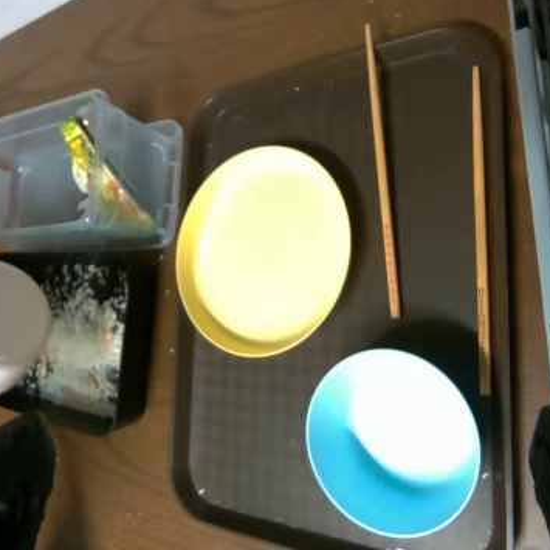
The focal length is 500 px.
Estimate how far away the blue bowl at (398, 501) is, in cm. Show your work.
Physical span: about 11.5 cm
Opposite edges: (307, 443), (477, 443)
Span in the image = 477 - 307 = 170 px
Depth = focal length * physical span / span in the image = 500 * 11.5 / 170 = 33.8 cm
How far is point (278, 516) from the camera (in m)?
0.418
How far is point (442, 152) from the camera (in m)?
0.381
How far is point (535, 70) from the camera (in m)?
0.264
